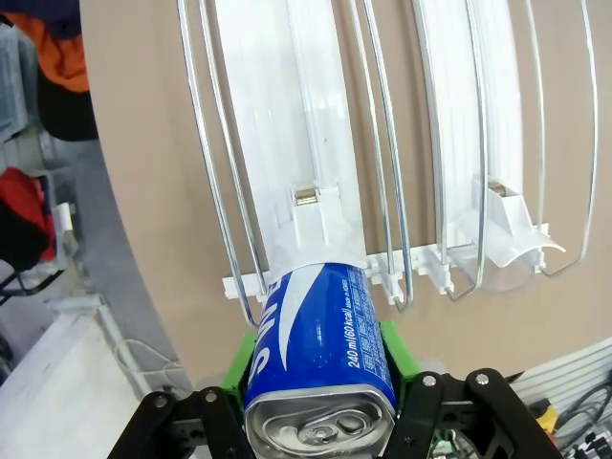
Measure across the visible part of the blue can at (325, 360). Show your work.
Actual size ≈ 4.5 cm
Edges: (252, 360), (387, 360)
Apparent size = 387 - 252 = 135 px
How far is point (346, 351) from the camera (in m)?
0.104
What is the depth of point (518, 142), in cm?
19.6
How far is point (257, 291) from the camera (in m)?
0.242
